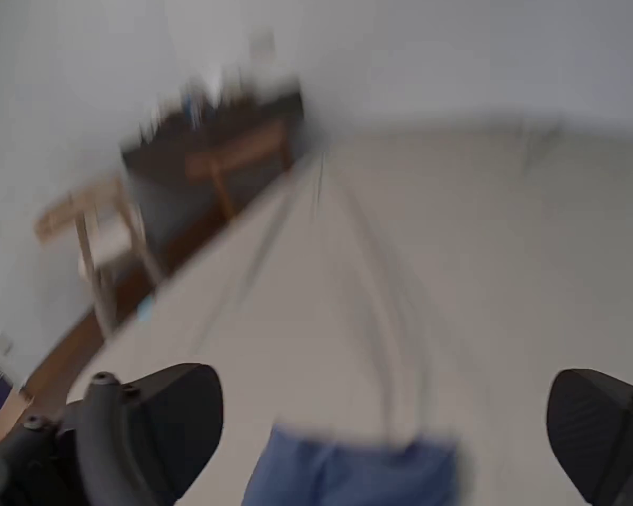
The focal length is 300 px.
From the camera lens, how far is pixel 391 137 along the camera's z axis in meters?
1.182

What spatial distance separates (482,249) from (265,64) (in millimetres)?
1455

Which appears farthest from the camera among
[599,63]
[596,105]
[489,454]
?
[596,105]

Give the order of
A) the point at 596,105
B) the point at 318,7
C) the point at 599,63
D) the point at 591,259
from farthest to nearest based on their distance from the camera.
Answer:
1. the point at 318,7
2. the point at 596,105
3. the point at 599,63
4. the point at 591,259

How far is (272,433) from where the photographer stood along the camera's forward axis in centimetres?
34.1

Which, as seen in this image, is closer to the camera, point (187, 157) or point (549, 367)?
point (549, 367)

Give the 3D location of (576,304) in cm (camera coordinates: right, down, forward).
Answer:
(39.3, 9.4, 34.2)

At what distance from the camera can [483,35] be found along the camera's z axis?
821 millimetres

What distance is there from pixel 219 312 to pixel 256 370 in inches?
7.01

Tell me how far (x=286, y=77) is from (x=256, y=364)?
141.0 cm

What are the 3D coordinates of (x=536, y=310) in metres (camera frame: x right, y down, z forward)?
(0.326, 0.099, 0.368)

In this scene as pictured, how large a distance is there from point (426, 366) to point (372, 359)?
3.05 inches

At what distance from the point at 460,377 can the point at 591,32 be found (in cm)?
128.2

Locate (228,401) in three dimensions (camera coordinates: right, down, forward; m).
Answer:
(-0.140, 0.221, 0.415)

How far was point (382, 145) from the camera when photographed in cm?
113.5

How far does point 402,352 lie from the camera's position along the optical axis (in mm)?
403

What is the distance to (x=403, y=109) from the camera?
1189mm

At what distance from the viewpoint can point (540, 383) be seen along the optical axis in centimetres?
28.6

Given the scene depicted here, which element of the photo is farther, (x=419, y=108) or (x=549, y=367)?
(x=419, y=108)

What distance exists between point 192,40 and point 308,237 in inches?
67.11

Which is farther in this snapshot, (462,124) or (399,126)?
(399,126)

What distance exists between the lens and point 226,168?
1.037 meters

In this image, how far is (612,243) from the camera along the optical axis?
1.287 ft
